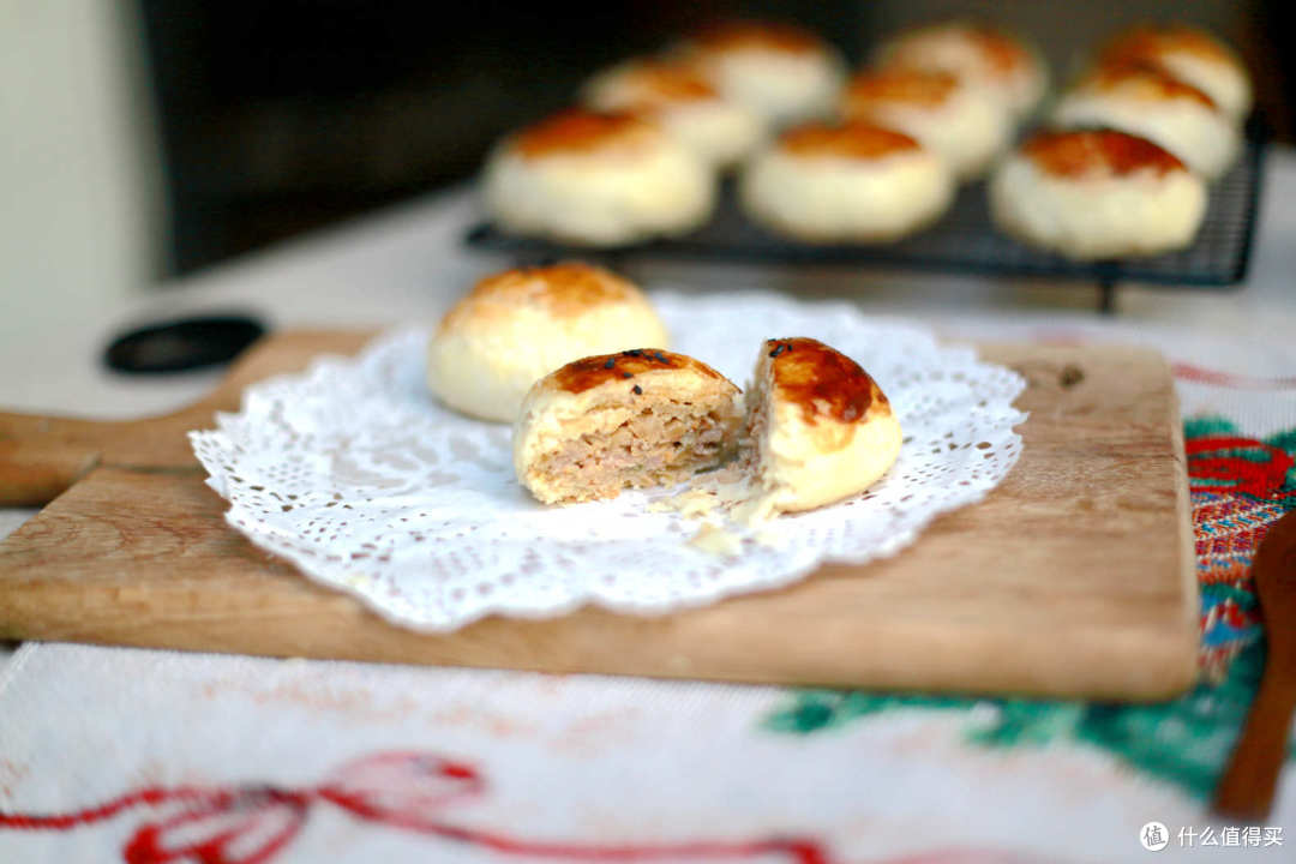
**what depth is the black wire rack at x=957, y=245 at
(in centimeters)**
roughly 70.6 centimeters

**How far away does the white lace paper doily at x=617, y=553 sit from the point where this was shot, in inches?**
roughly 17.2 inches

